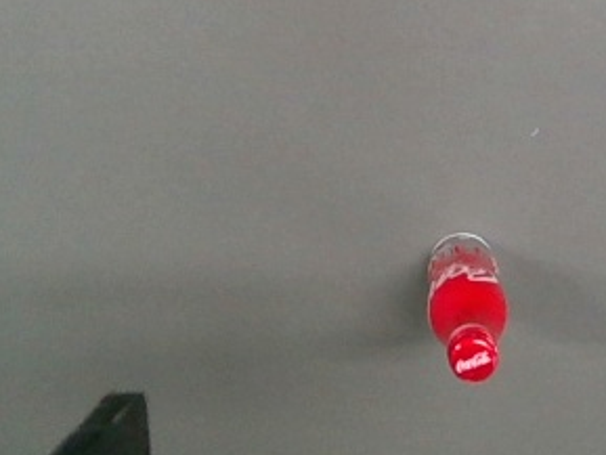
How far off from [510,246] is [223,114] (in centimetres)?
24.0

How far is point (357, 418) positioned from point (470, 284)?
0.547 ft

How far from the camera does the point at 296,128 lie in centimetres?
63.0

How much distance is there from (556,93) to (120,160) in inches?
13.06

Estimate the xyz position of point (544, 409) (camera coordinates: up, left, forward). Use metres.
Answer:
(-0.145, -0.190, 0.660)

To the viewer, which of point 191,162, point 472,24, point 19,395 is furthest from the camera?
point 19,395

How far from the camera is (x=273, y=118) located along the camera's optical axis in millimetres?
630

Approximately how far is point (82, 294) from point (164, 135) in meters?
0.14

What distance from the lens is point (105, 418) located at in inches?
5.50

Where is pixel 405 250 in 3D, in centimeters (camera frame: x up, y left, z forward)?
(-1.8, -7.9, 64.1)

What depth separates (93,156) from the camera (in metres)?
0.66

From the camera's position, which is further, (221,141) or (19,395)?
(19,395)

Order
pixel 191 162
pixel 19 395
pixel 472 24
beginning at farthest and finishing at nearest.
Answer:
pixel 19 395, pixel 191 162, pixel 472 24

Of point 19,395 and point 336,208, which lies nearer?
point 336,208

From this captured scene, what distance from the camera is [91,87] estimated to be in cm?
64.3

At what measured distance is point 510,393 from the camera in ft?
2.17

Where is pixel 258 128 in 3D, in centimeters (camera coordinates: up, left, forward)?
(7.4, 3.3, 63.4)

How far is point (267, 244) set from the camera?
2.150ft

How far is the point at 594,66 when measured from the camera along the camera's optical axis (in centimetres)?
58.4

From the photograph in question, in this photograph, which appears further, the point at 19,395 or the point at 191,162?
the point at 19,395

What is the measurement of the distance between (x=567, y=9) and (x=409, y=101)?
135 millimetres

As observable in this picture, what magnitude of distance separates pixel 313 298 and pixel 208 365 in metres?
0.10

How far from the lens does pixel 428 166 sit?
623 millimetres
